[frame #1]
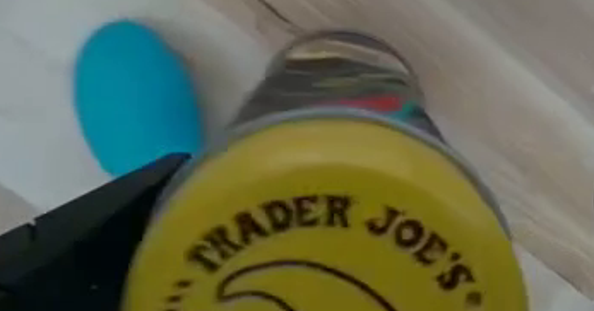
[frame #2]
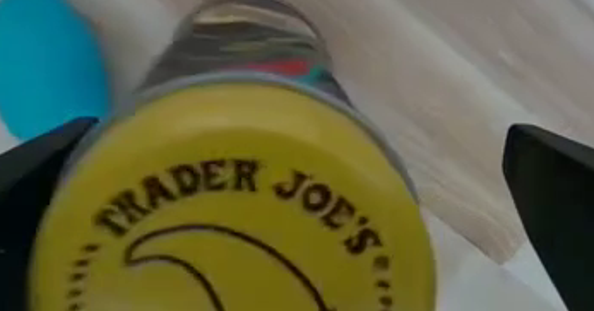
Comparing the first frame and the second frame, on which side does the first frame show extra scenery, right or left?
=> Left
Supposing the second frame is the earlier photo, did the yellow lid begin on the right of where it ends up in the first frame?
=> No
